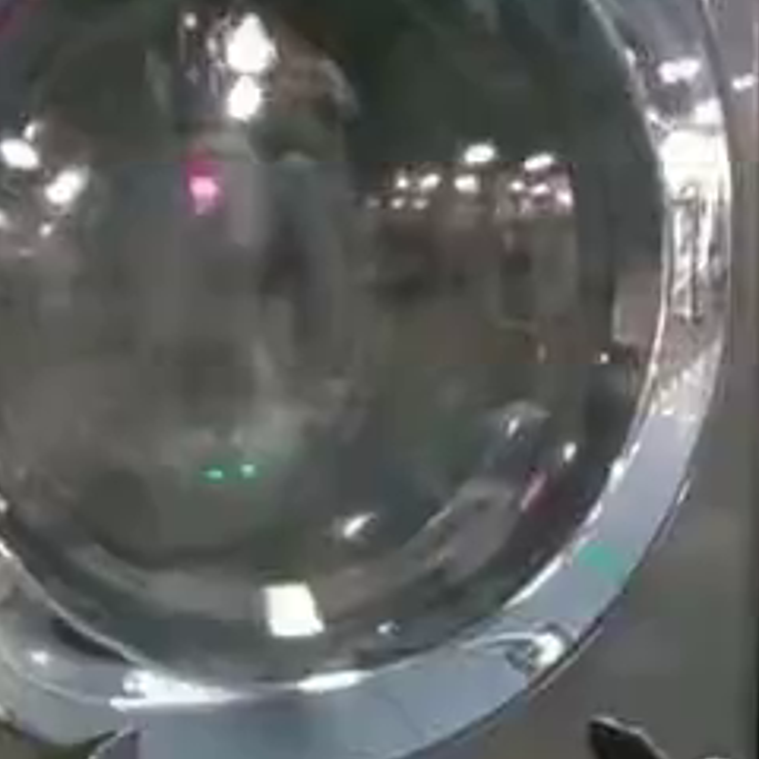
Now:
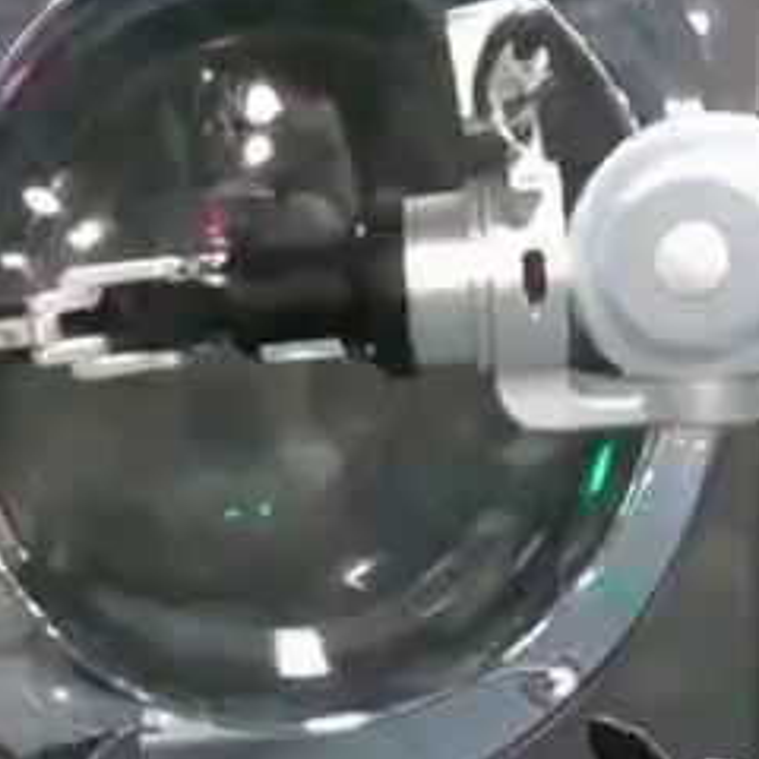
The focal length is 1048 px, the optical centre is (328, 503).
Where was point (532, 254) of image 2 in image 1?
moved
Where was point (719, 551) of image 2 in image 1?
[708, 523]
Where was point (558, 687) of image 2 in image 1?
[544, 654]
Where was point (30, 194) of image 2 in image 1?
[3, 144]
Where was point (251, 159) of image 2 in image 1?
[239, 109]
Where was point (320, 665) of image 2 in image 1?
[313, 624]
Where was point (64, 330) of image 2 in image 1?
moved
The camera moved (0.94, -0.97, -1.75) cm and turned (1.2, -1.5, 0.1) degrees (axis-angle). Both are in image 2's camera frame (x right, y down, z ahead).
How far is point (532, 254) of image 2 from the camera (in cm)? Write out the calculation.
In image 1: it moved, so can't triangulate
Depth ≈ 35.3 cm
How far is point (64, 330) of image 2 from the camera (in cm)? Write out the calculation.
In image 1: it moved, so can't triangulate
Depth ≈ 37.5 cm
